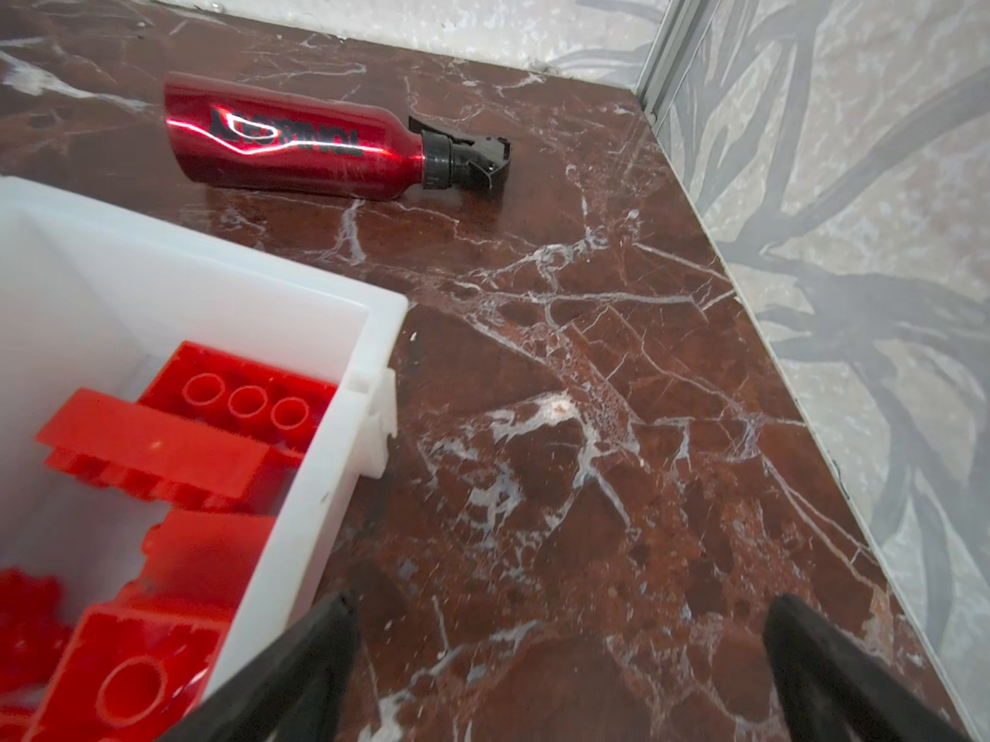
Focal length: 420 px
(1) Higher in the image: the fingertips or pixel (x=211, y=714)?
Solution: the fingertips
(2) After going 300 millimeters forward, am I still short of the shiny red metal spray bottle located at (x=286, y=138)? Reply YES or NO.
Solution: NO
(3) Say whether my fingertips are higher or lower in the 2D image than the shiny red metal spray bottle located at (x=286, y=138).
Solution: lower
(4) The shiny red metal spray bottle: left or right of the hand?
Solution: left
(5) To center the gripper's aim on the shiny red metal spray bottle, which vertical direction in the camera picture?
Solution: up
